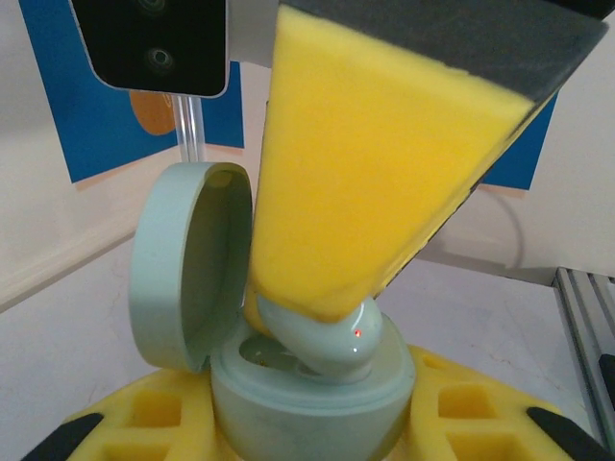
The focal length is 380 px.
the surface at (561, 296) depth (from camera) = 56.6 centimetres
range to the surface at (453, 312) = 52.2 centimetres
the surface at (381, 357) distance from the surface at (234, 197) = 5.0 centimetres
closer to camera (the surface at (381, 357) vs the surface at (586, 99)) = the surface at (381, 357)
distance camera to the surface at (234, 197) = 9.2 centimetres
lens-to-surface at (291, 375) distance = 6.2 centimetres
